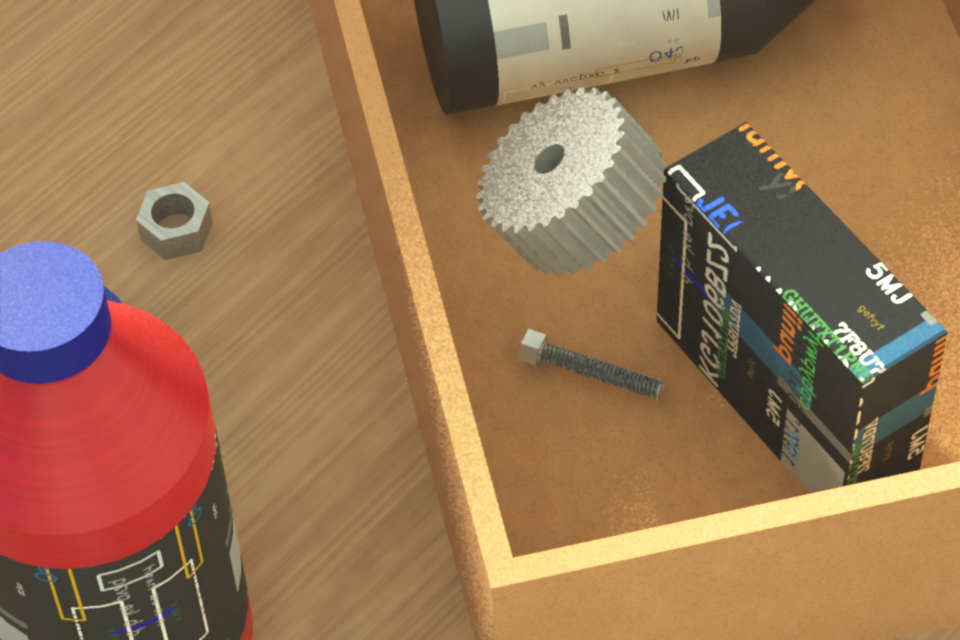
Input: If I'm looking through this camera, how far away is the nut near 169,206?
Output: 81.2 centimeters
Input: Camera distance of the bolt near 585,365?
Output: 76.9 centimeters
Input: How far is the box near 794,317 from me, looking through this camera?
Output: 70.0 centimeters
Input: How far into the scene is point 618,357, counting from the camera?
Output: 77.8 centimeters
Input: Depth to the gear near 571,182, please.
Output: 71.1 centimeters
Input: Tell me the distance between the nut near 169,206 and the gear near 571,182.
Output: 15.4 centimeters
